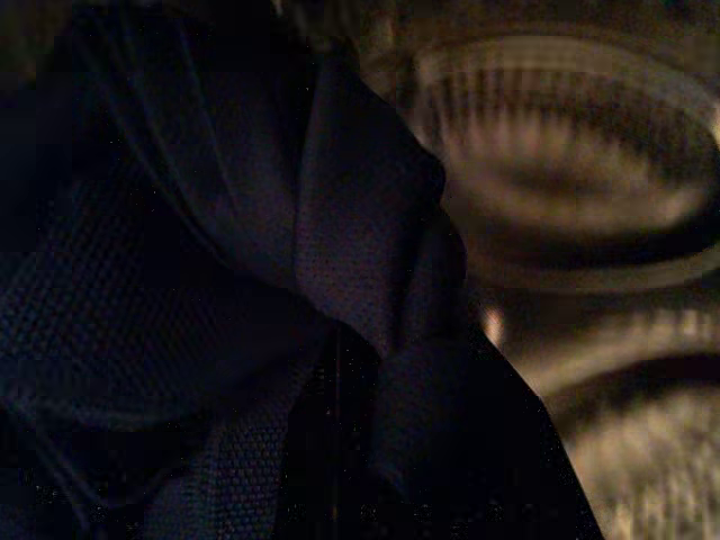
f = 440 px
[INFO] the surface at [93, 297] depth estimate: 8.1 centimeters
[INFO] the surface at [288, 234] depth estimate: 8.9 centimeters
[INFO] camera depth of the surface at [198, 253]: 9.2 centimeters
[INFO] dist the surface at [288, 234] to the surface at [239, 197]: 1.3 centimeters
[INFO] depth to the surface at [394, 287]: 8.4 centimeters
[INFO] depth to the surface at [217, 74]: 8.8 centimeters
